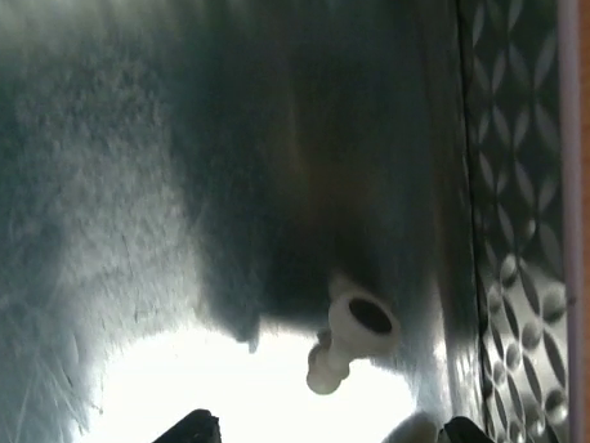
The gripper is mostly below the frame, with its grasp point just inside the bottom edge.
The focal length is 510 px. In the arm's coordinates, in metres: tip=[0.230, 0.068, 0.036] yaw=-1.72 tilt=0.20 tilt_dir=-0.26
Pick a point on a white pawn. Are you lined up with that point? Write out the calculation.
White pawn: pixel (363, 327)
Going straight down, the gripper lands at: (333, 379)
Error right in the image ≈ 0.005 m
Error up in the image ≈ 0.018 m
Image right, in the arm's axes = (cos(yaw), sin(yaw)) = (cos(-1.72), sin(-1.72)) = (-0.149, -0.989)
Image up, in the arm's axes = (-sin(yaw), cos(yaw)) = (0.989, -0.149)
Move = error right × image right + error up × image up = 0.005 × (-0.149, -0.989) + 0.018 × (0.989, -0.149) = (0.017, -0.008) m
Goal = tip + move = (0.230, 0.068) + (0.017, -0.008) = (0.247, 0.060) m
Length of the move = √(0.017² + (-0.008)²) = 0.019 m
Lined up (within 0.02 m)? 0.019 < 0.02, so yes
